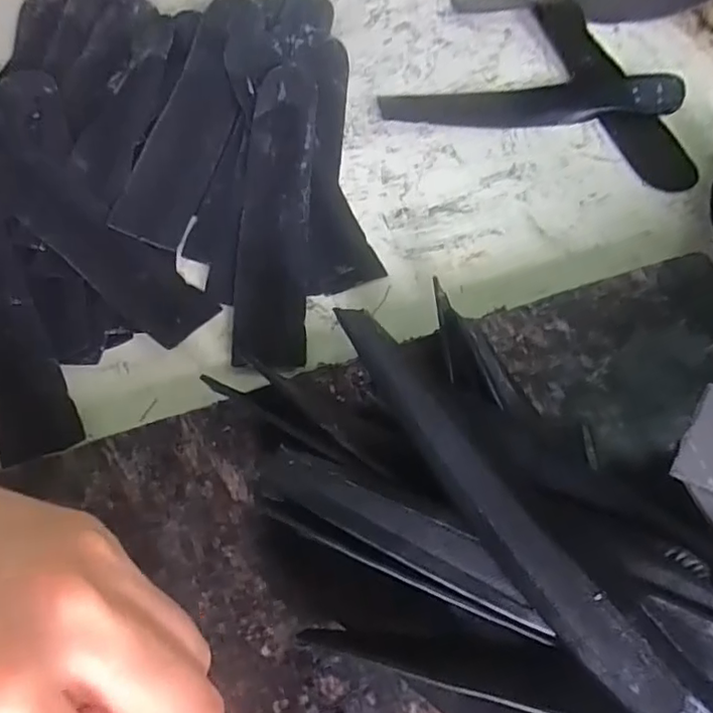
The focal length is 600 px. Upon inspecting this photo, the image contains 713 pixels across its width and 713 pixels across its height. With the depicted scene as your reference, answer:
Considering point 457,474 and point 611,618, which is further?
point 457,474

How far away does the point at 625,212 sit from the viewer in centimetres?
32.7

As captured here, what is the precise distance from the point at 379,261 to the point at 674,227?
0.16 metres

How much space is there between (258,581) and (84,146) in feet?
0.79

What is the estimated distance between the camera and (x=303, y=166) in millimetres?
318

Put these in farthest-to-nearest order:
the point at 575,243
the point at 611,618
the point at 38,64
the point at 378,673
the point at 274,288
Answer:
the point at 38,64 → the point at 575,243 → the point at 274,288 → the point at 378,673 → the point at 611,618

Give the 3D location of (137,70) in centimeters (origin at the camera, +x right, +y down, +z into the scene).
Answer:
(-12.6, -16.4, 33.9)

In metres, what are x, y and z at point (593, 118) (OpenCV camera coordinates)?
(0.137, -0.138, 0.354)

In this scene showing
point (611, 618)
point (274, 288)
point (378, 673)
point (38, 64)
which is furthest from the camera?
point (38, 64)

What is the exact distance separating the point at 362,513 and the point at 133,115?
254 millimetres

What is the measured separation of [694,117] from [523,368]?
0.22m

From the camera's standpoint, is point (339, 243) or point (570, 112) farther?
point (570, 112)

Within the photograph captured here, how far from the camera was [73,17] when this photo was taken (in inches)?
14.39

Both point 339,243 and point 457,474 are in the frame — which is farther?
point 339,243

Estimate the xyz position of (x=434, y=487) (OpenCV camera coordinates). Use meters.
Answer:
(0.026, 0.044, 0.204)

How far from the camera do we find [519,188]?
330 mm

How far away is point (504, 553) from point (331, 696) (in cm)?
7.2

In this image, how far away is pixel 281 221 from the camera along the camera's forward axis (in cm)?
30.1

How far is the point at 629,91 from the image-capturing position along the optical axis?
35.9 cm

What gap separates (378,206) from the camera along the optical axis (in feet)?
1.05

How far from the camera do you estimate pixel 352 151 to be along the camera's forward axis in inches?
13.27

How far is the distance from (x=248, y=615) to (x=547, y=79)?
34.3cm

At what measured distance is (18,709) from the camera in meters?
0.12
